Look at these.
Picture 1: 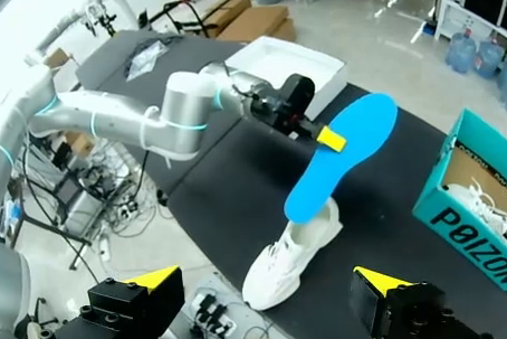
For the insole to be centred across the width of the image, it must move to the left.
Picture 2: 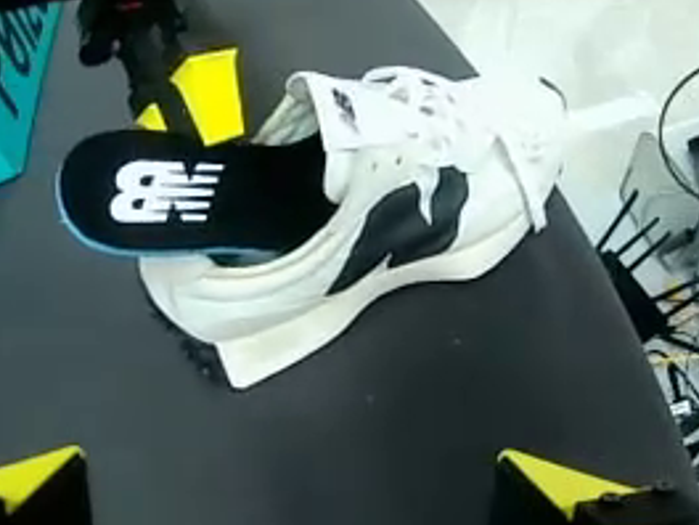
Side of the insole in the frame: left.
